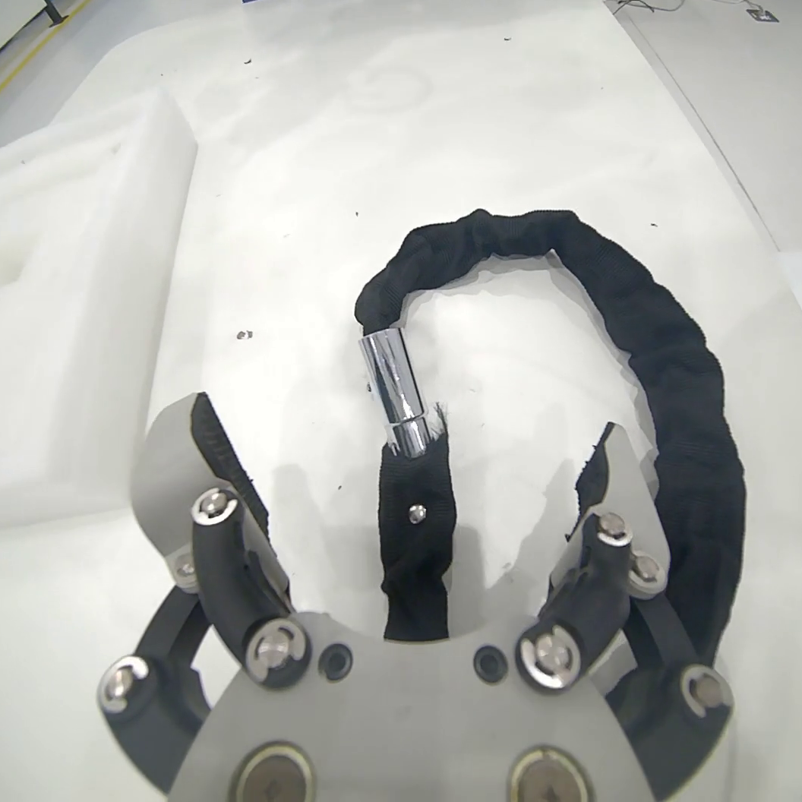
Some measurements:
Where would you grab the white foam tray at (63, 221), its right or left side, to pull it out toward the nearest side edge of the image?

left

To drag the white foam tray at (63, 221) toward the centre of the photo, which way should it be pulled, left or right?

right

